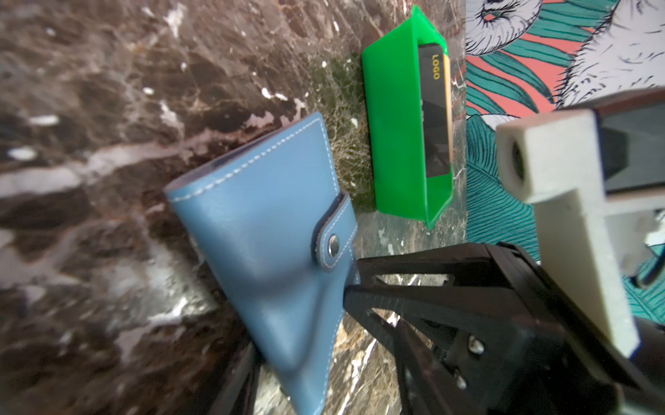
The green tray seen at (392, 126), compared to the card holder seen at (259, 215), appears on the right side in the image.
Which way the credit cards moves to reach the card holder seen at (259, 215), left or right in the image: left.
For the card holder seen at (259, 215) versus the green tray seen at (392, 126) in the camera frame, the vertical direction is down.
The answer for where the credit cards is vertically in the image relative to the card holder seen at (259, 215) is up.
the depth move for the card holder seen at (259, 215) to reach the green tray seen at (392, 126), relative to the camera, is farther
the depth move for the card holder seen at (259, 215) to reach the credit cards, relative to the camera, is farther
